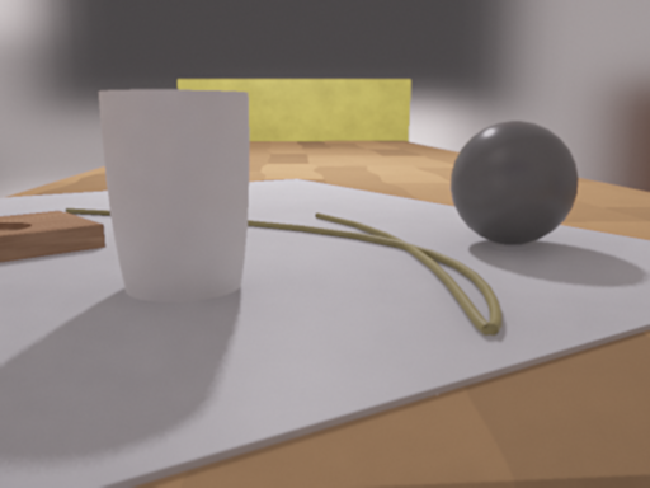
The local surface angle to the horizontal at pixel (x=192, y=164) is 88°.
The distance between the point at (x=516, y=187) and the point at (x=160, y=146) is 0.150 meters.
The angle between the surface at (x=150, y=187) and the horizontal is 88°.
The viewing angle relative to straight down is 78°.
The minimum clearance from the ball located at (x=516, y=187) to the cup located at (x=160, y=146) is 0.104 meters.
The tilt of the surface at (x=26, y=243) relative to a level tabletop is 90°.
